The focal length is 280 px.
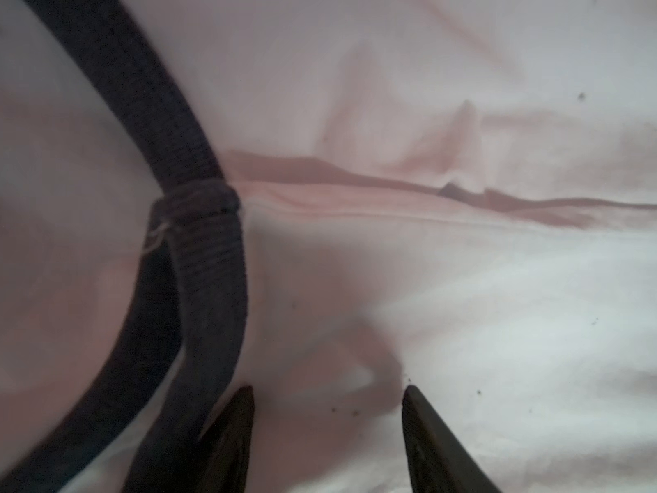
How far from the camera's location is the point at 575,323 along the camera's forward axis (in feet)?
0.326

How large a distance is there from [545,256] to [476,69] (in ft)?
0.197

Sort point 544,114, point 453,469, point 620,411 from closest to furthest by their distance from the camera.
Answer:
1. point 453,469
2. point 544,114
3. point 620,411

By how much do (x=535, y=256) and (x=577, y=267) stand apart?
1.8 cm

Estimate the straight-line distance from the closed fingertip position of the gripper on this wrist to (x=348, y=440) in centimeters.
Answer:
1.9

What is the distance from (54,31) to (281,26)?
55 mm

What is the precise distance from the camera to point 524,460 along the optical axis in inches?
4.23

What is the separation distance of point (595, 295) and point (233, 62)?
139mm

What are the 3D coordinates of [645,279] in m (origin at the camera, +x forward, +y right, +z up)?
(0.100, 0.115, -0.011)

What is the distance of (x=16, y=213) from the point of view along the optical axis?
0.078 m

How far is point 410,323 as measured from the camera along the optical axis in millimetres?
96

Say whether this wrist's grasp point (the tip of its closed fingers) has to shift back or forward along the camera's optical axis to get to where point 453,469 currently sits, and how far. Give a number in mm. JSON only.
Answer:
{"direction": "back", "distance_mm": 33}

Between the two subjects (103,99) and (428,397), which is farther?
(428,397)

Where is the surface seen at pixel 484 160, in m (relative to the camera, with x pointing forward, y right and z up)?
(0.085, 0.048, 0.025)

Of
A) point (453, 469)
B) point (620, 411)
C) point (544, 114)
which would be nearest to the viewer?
point (453, 469)

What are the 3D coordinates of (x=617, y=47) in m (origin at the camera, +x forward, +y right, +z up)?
(0.087, 0.091, 0.059)

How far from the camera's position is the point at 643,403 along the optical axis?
10.9 cm

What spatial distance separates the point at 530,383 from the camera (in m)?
0.101

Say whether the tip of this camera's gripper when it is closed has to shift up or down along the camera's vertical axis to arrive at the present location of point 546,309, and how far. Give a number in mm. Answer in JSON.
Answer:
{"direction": "up", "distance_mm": 29}

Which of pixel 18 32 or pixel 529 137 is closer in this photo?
pixel 18 32

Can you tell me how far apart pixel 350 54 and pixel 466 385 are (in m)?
0.111

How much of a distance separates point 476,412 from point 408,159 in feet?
0.298

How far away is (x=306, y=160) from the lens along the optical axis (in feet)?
0.265

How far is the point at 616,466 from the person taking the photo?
0.112 m

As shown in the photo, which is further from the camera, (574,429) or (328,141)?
(574,429)

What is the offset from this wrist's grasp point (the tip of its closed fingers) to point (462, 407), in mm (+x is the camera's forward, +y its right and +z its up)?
(9, 51, -6)

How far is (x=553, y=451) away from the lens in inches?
4.22
